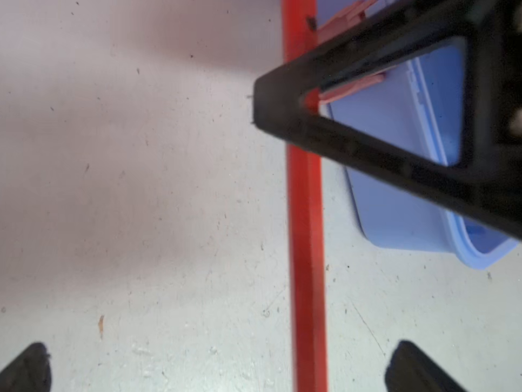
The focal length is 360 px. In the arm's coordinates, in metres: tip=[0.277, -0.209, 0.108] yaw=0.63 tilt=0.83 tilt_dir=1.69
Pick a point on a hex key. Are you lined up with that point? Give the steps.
Hex key: pixel (304, 201)
Spot straight below the gripper: (118, 314)
Offset right in the image: about 0.032 m
Offset up in the image: about 0.042 m
Image right, in the arm's axes = (cos(yaw), sin(yaw)) = (cos(0.63), sin(0.63)) = (0.808, 0.589)
Image up, in the arm's axes = (-sin(yaw), cos(yaw)) = (-0.589, 0.808)
Move = offset right * image right + offset up * image up = 0.032 * (0.808, 0.589) + 0.042 * (-0.589, 0.808) = (0.001, 0.053) m
Target = tip + move = (0.277, -0.209) + (0.001, 0.053) = (0.278, -0.156) m
Length of the move = sqrt(0.001^2 + 0.053^2) = 0.053 m
Lined up (within 0.02 m)? 0.053 >= 0.02, so no
